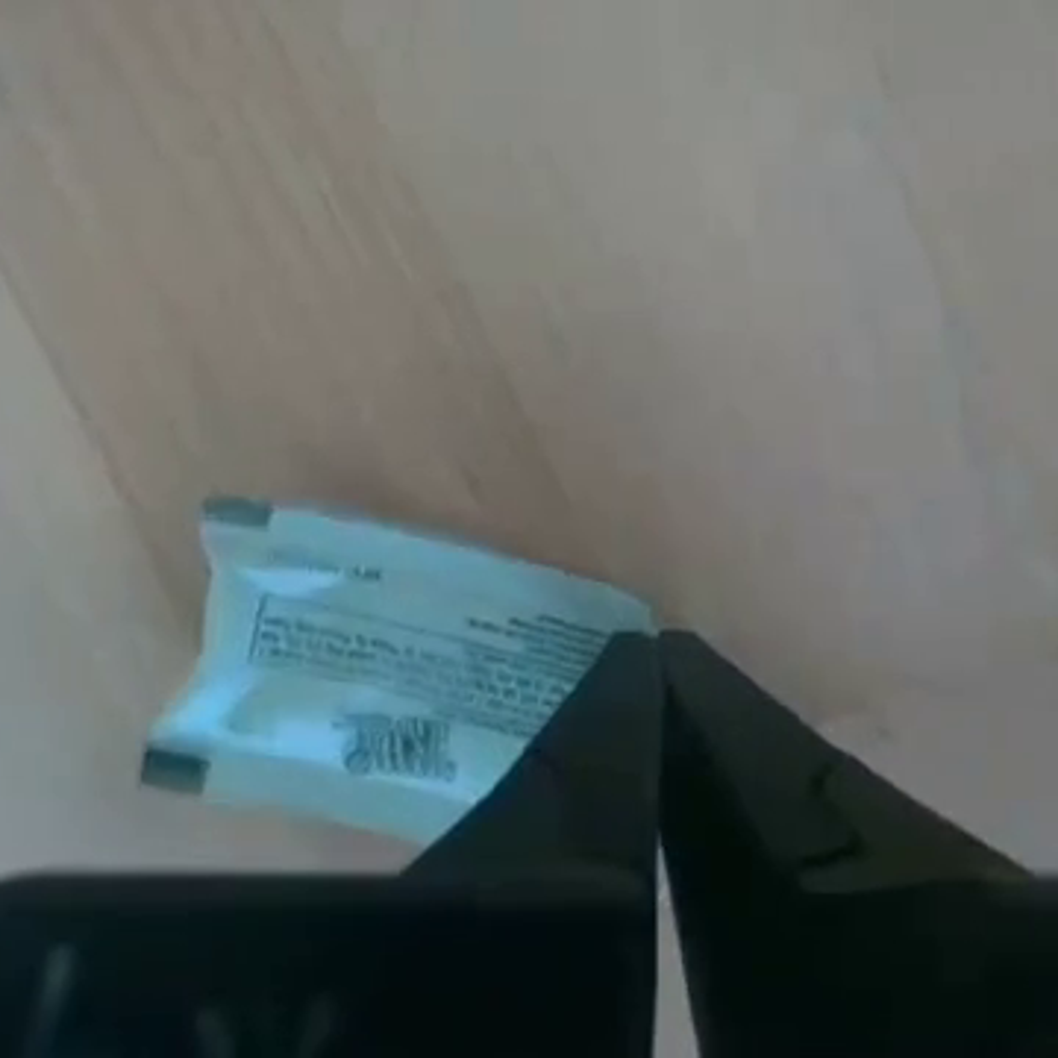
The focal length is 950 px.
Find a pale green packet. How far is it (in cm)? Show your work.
Position in the image: (404, 645)
Edges: (365, 826), (435, 538)
Span in pixels = √((435 − 365)² + (826 − 538)²) = 296 px
Actual span ≈ 3.5 cm
Depth = focal length × actual span / span in pixels = 950 × 3.5 / 296 = 11.2 cm
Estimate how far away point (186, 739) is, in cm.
11.0
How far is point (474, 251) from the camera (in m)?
0.10
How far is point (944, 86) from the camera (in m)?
0.10
